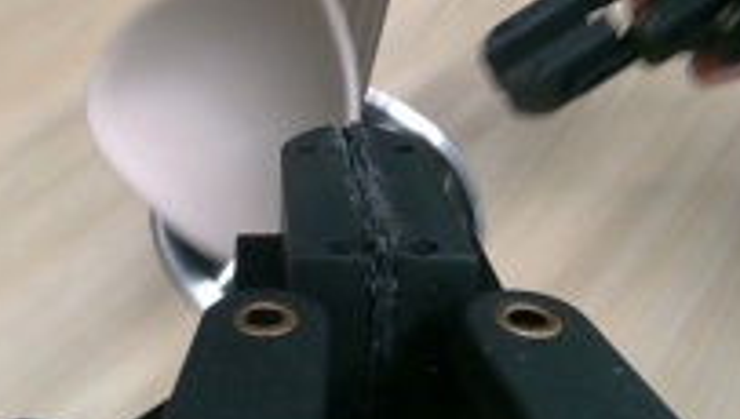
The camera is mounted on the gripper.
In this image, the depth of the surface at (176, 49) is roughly 22 cm.
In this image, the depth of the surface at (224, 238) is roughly 23 cm.
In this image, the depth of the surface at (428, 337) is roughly 8 cm.
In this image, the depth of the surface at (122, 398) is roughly 29 cm.
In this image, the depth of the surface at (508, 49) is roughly 27 cm.
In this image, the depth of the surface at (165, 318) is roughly 32 cm.
